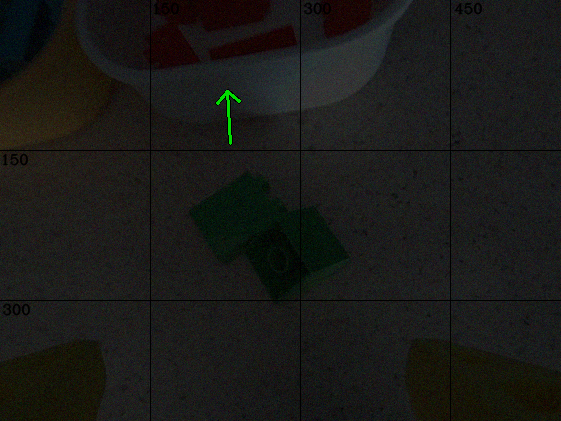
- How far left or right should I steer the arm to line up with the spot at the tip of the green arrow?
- Left 12 millimetres.
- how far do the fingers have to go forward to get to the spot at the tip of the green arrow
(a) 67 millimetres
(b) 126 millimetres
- (b) 126 millimetres
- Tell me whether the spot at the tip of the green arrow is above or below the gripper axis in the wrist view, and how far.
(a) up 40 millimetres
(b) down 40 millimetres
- (a) up 40 millimetres
